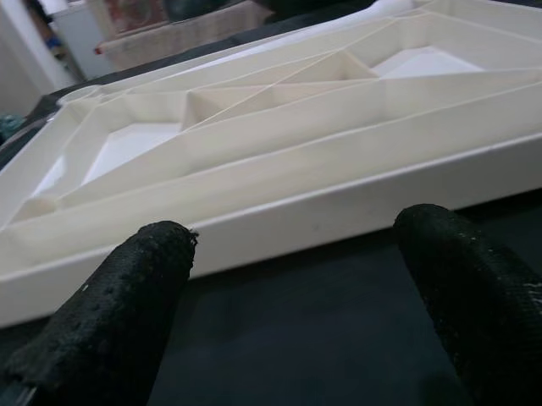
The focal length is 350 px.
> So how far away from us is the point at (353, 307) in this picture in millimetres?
150
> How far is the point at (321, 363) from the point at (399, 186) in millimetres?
79
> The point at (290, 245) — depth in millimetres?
163
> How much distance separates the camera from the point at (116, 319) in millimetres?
62
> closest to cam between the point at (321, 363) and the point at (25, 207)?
point at (321, 363)
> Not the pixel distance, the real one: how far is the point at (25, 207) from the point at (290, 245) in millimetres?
165
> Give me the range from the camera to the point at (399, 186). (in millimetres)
148
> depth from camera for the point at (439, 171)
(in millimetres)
144
